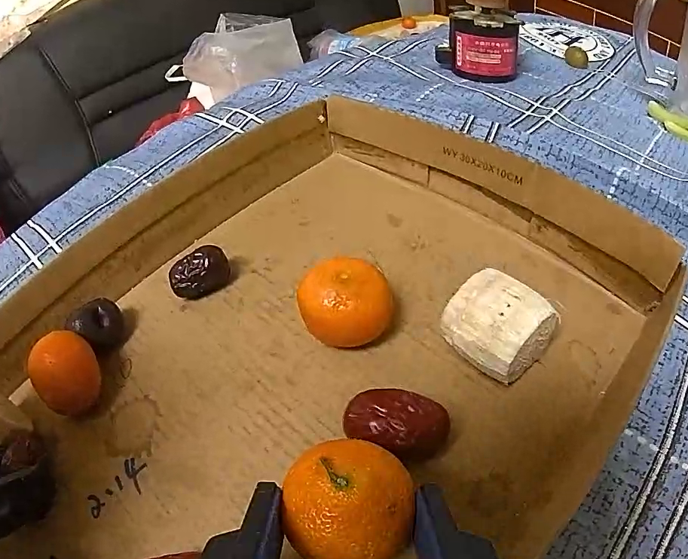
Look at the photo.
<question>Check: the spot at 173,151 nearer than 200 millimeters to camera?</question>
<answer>No</answer>
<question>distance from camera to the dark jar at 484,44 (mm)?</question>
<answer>327 millimeters from the camera.</answer>
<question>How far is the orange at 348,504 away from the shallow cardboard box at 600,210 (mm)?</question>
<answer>Around 150 millimeters, point to point.</answer>
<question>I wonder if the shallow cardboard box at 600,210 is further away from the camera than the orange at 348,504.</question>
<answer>Yes</answer>
